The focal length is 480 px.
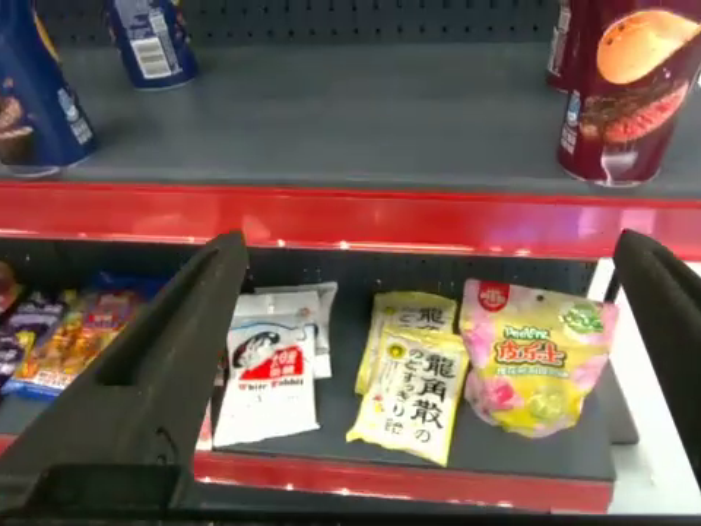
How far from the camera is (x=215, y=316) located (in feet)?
0.357

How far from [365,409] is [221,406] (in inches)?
7.82

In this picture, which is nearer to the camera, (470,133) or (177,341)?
(177,341)

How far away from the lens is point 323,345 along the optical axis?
0.723 metres

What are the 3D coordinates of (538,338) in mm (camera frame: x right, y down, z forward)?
(218, 87, 539)

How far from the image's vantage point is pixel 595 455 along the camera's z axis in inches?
23.15

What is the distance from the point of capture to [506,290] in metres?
0.546

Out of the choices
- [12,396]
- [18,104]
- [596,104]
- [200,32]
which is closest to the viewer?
[596,104]

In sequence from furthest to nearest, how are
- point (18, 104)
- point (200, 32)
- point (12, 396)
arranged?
point (12, 396), point (200, 32), point (18, 104)

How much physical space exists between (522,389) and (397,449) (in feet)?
0.571

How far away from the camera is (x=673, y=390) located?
3.70 inches

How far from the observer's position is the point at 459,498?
0.612 metres

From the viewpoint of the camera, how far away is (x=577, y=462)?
58.4cm

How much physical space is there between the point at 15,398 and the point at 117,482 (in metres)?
0.836

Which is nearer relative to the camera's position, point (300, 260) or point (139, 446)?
point (139, 446)

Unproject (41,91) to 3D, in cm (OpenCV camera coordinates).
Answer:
(-19.5, -10.9, 32.5)

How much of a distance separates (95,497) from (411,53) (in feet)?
1.712

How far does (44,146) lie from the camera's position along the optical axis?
0.340 m

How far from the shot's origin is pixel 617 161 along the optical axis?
27.4 cm

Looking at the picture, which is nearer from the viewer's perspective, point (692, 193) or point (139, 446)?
point (139, 446)

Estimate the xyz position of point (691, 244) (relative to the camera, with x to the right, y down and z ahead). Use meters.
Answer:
(0.213, -0.011, 0.283)

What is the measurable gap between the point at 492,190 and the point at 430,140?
7.9cm

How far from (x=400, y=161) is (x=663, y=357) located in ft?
0.829
